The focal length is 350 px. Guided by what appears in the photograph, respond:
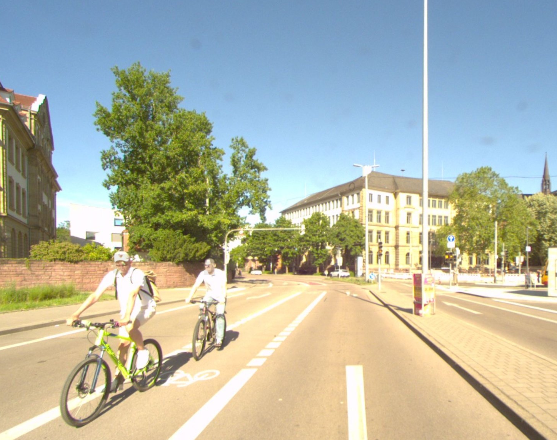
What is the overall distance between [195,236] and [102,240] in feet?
193

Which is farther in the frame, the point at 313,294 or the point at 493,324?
the point at 313,294

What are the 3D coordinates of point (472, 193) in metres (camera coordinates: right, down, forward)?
(36.25, -5.30, 60.87)

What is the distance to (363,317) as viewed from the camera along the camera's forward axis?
11599 millimetres

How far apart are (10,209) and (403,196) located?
65.5 metres

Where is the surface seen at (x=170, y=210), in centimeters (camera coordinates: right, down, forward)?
(-933, -62, 3513)

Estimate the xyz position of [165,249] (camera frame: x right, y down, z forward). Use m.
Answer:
(-9.10, 2.69, 32.09)

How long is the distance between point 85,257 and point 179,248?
24.7 feet

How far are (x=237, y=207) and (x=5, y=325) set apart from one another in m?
25.8

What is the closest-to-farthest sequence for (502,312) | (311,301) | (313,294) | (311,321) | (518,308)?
(311,321) < (502,312) < (518,308) < (311,301) < (313,294)

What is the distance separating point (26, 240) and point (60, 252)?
2207 centimetres

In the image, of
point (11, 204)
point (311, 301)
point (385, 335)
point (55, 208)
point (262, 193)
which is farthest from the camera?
point (55, 208)

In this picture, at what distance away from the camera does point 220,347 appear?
695 cm

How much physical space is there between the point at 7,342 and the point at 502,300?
1972 cm

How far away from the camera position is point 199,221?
32.8 m

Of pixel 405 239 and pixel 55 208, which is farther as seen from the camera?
pixel 405 239

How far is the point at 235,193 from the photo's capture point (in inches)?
1448

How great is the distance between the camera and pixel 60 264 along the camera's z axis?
26.1m

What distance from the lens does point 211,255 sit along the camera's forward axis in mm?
37808

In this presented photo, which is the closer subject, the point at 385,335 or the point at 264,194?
the point at 385,335

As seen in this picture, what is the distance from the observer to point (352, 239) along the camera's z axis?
64.8 m

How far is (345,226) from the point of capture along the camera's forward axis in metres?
67.3

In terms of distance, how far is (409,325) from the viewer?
855cm
